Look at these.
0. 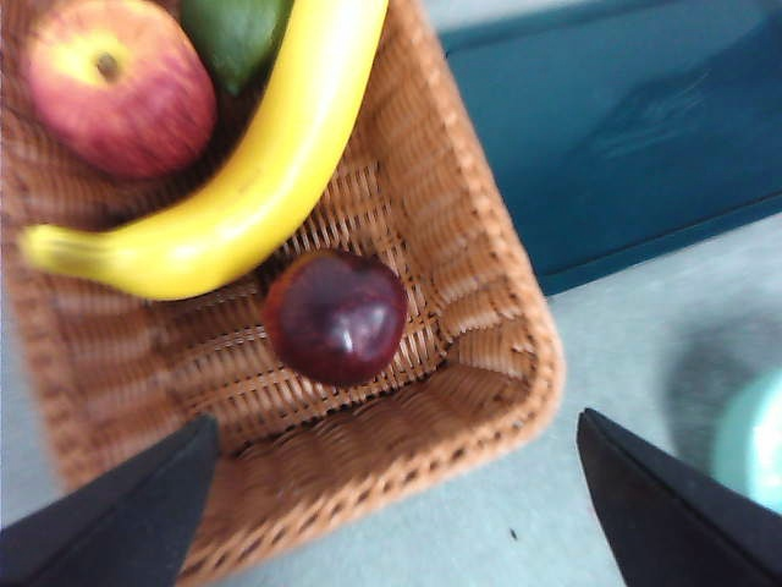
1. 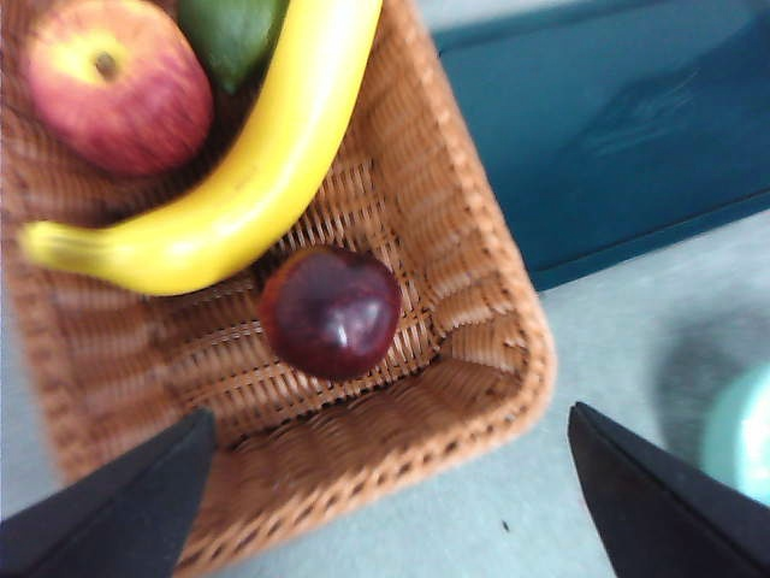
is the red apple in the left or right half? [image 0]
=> left
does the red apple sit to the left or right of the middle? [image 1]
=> left
